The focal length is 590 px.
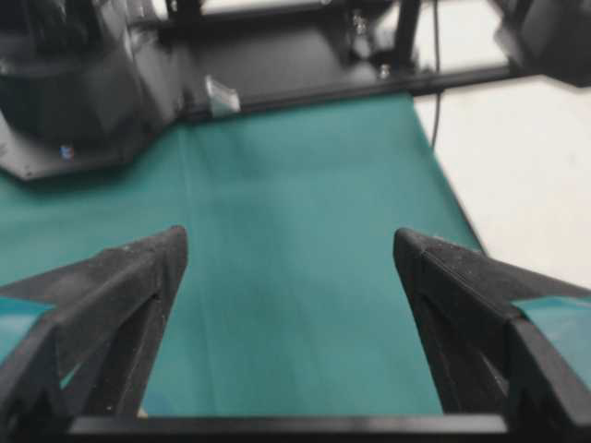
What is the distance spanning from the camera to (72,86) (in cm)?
49.7

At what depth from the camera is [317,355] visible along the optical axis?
43.3cm

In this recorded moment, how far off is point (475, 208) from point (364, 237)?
0.27 metres

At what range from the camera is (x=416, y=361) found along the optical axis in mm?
431

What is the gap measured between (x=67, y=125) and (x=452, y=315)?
0.47 metres

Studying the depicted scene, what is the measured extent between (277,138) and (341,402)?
270mm

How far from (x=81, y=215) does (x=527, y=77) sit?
0.48m

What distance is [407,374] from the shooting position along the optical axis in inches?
16.72

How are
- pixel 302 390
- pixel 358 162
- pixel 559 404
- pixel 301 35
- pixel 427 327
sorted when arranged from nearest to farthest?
1. pixel 559 404
2. pixel 427 327
3. pixel 302 390
4. pixel 358 162
5. pixel 301 35

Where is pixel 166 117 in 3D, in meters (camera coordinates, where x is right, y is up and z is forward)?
(-0.116, 0.095, 0.563)

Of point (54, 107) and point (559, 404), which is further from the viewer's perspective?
point (54, 107)

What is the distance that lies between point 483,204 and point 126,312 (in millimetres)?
666

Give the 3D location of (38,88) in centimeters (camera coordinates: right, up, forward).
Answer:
(-20.9, 10.8, 49.1)

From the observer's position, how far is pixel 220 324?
44.9cm

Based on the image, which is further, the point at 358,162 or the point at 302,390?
the point at 358,162

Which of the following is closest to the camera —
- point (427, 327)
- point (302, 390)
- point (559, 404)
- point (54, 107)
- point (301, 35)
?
point (559, 404)

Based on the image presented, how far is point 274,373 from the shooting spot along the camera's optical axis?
16.72 inches

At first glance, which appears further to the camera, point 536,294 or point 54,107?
point 54,107

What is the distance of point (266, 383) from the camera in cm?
41.9

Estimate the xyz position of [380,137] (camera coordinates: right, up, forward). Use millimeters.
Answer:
(92, 79, 579)

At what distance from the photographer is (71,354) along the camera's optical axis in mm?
93

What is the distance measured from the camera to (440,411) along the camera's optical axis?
1.337ft

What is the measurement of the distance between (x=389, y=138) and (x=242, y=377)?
0.28m
